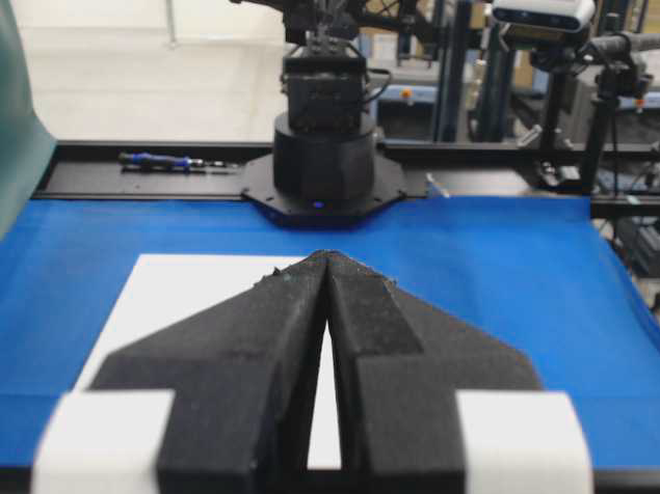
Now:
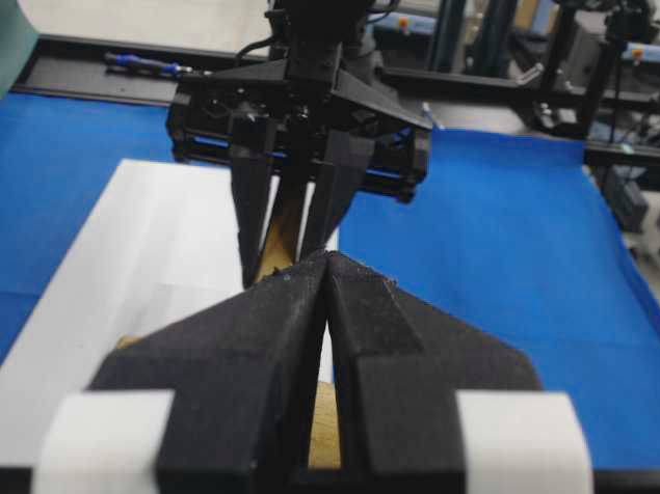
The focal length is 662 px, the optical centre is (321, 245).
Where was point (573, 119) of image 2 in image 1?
[576, 176]
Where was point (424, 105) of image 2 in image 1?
[428, 176]
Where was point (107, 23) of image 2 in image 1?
[122, 121]
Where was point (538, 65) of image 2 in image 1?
[536, 127]
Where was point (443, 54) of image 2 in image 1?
[446, 120]
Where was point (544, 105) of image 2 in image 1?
[546, 164]
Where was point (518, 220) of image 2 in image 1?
[530, 280]
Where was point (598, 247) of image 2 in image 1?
[612, 300]
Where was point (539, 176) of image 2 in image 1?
[548, 235]
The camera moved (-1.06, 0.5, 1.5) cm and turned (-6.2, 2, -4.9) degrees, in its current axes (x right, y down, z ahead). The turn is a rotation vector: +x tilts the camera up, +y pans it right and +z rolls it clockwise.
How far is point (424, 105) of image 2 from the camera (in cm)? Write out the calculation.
In image 1: (428, 176)
Lens distortion: small
Without the rotation = (428, 176) rotated by (6.2, -2, 4.9) degrees = (415, 112)
Disparity in x = 415 - 424 = -9 px, too small to triangulate
Estimated depth ≈ 86.5 cm
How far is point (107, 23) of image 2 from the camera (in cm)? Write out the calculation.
In image 1: (122, 121)
Lens distortion: small
Without the rotation = (122, 121) rotated by (6.2, -2, 4.9) degrees = (105, 25)
Disparity in x = 105 - 107 = -2 px, too small to triangulate
Estimated depth ≈ 265.1 cm
